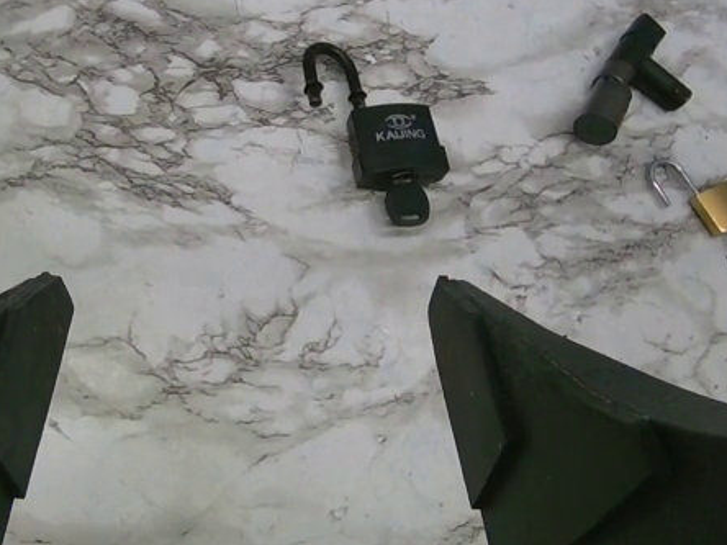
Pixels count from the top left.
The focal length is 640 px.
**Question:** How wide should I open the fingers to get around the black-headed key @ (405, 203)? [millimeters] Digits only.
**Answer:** 26

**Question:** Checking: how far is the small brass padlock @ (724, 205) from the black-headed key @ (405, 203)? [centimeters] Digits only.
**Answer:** 24.3

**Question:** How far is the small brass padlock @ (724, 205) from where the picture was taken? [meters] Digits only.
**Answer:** 0.443

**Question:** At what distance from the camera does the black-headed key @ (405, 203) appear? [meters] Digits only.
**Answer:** 0.386

